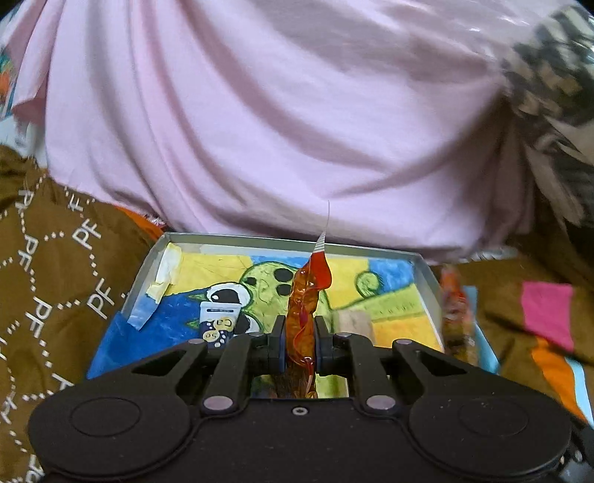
### Could you estimate how far pixel <162, 229> is from the camera? [inches] Format: JSON
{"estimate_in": 13.4}

### Give me the depth of pixel <413, 462>. [inches] Format: JSON
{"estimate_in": 1.6}

### How much distance separates the camera from pixel <314, 66>? [inches] Format: JSON
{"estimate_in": 12.0}

